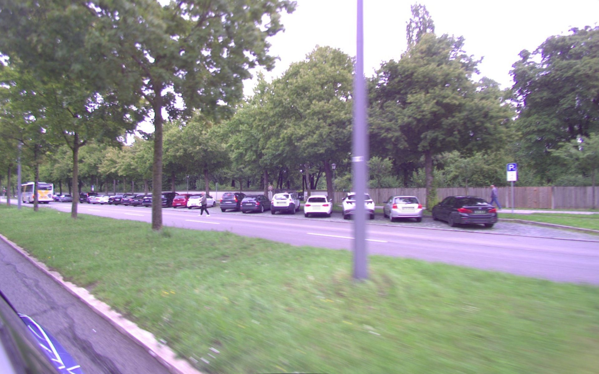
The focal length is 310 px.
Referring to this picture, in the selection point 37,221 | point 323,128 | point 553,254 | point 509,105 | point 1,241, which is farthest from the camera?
point 323,128

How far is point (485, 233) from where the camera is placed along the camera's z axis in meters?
12.6

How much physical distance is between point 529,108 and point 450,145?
20659 mm

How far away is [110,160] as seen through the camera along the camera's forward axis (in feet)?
165

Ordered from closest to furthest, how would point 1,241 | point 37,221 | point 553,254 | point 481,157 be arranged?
point 553,254 → point 1,241 → point 37,221 → point 481,157

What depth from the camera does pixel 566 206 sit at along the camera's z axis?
24.5m

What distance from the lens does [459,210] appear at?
1450cm

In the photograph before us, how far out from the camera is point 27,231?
10022 mm

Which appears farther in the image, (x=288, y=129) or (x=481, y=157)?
(x=481, y=157)

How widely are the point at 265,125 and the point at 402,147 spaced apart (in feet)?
35.5

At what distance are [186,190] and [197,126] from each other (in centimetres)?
3039

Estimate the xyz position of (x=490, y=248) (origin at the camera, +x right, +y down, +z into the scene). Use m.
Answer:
(5.43, 1.68, 8.64)

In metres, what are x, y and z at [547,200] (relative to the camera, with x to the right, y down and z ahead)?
(20.47, 1.18, 25.28)

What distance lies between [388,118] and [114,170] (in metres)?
42.8

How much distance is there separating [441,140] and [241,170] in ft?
103

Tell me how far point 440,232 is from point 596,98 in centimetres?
2814

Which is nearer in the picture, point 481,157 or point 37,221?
point 37,221

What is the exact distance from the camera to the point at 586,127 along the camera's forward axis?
29.5 m

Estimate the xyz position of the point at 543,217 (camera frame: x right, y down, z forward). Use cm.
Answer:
(1275, 158, 1594)

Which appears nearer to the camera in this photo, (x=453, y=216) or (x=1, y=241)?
(x=1, y=241)

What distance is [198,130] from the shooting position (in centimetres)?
3644

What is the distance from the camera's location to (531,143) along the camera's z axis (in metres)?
29.2

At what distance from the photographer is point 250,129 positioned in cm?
3118
